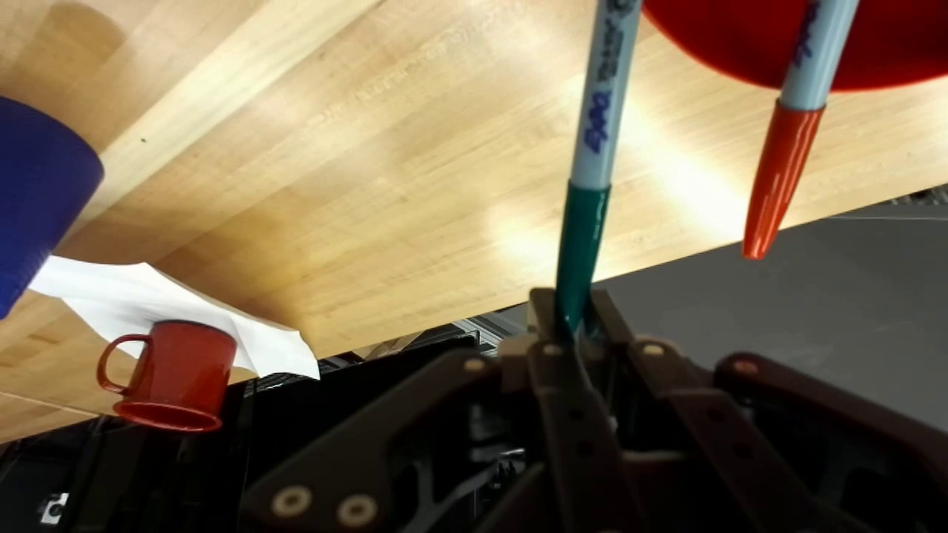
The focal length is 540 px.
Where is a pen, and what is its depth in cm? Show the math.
Location: (798, 91)
Opposite edges: (771, 119), (815, 133)
Apparent size = √((815 − 771)² + (133 − 119)²) = 46 px
Actual size ≈ 1.2 cm
Distance = focal length × actual size / apparent size = 540 × 1.2 / 46 = 14.1 cm
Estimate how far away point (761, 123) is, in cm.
26.5
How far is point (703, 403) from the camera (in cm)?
10.0
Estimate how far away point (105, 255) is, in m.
0.406
